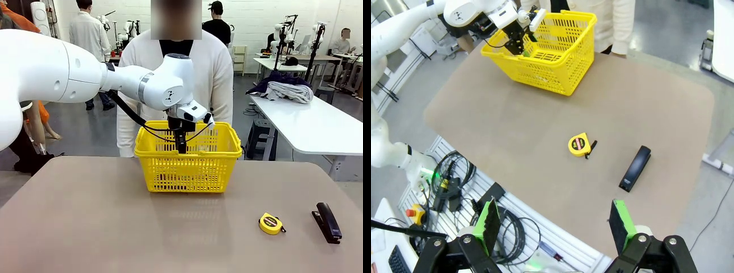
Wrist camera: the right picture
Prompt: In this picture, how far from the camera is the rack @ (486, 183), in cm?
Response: 71.9 cm

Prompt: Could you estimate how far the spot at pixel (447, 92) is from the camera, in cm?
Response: 105.4 cm

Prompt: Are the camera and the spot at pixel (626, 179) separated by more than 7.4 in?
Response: yes

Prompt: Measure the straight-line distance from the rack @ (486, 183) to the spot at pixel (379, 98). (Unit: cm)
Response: 381.6 cm

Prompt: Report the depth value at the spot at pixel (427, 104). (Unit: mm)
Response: 2490 mm

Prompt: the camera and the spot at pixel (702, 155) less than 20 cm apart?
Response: no

